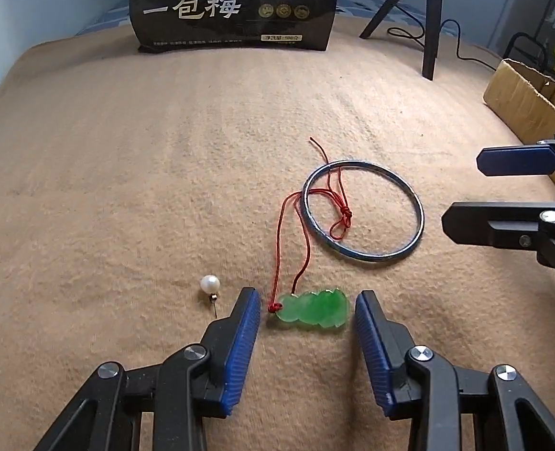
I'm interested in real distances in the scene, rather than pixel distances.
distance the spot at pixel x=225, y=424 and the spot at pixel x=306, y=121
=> around 18.9 cm
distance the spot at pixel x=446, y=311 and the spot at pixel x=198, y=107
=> around 21.1 cm
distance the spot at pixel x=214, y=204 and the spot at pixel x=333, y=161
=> around 7.8 cm
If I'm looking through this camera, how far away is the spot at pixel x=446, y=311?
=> around 12.1 cm
